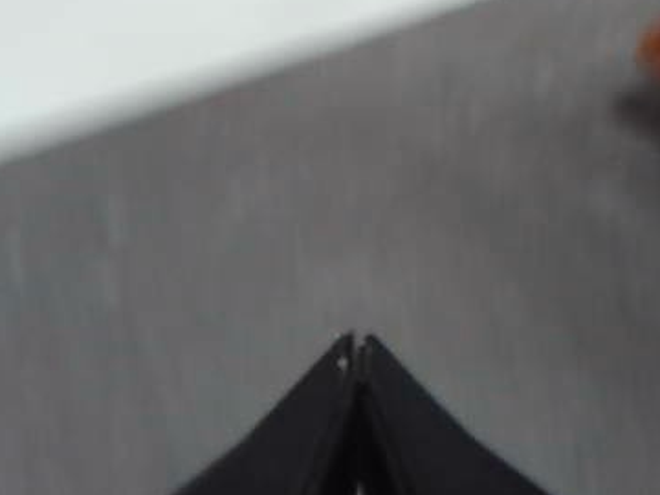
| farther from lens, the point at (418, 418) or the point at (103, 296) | the point at (103, 296) |
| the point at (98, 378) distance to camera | 48 cm |
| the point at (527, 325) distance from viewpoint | 44 cm |
